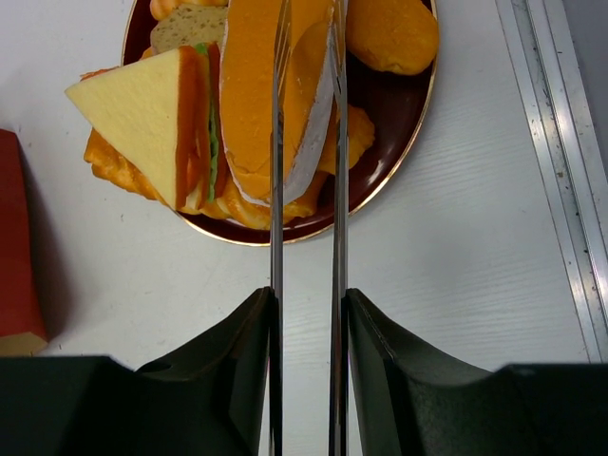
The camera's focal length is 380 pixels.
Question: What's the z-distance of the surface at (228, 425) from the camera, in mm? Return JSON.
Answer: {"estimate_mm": 70}

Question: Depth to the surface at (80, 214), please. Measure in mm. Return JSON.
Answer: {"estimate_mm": 448}

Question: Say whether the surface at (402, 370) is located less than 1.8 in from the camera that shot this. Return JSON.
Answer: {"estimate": false}

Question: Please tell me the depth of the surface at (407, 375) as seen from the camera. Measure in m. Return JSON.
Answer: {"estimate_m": 0.066}

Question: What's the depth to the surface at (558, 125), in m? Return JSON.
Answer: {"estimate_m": 0.267}

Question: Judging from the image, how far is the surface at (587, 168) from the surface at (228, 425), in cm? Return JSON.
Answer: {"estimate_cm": 30.1}

